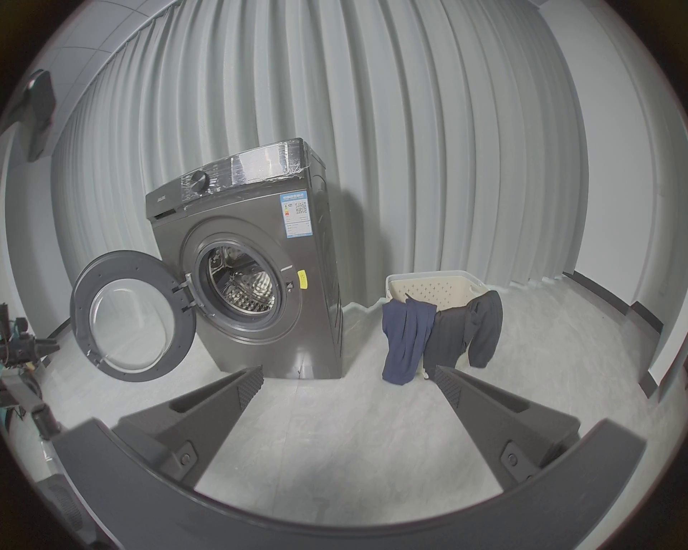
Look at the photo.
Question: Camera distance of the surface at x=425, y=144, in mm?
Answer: 808

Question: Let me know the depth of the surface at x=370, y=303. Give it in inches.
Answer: 45.3

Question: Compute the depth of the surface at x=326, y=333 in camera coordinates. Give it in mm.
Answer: 593

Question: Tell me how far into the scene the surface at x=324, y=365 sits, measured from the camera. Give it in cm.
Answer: 66.3

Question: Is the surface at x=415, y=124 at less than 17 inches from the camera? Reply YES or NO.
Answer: NO.

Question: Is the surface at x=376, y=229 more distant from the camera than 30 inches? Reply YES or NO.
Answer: YES.

